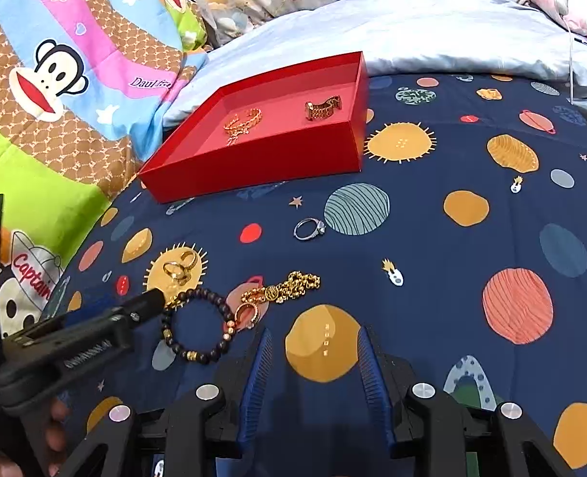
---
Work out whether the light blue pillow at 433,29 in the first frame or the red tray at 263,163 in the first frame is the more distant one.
the light blue pillow

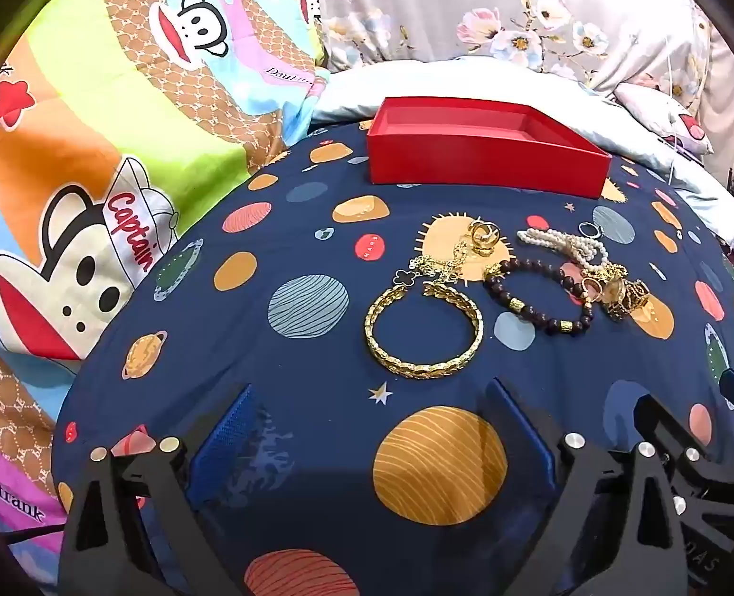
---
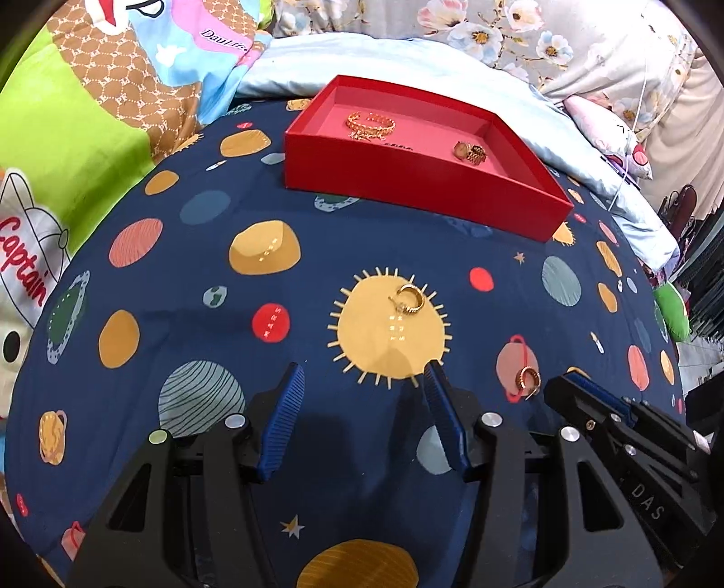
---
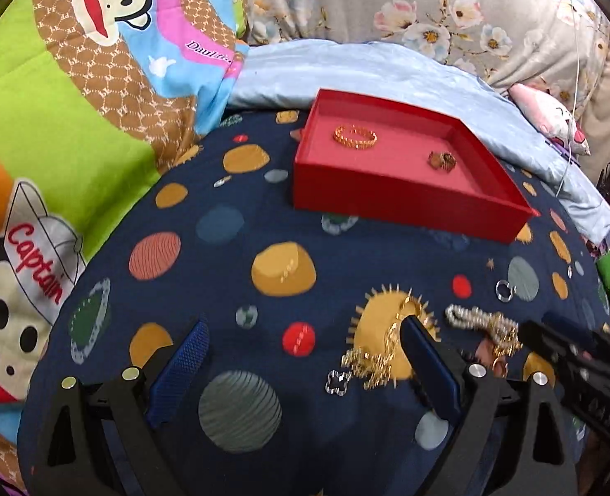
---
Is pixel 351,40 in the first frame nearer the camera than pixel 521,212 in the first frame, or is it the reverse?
pixel 521,212 in the first frame

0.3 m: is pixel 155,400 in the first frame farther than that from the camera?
no

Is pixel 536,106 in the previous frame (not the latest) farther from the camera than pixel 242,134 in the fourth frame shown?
yes

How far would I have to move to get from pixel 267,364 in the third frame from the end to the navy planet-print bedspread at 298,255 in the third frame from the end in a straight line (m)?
about 0.085 m

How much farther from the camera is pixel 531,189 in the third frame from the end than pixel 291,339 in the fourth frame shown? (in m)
0.087 m

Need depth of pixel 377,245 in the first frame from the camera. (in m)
about 0.192 m

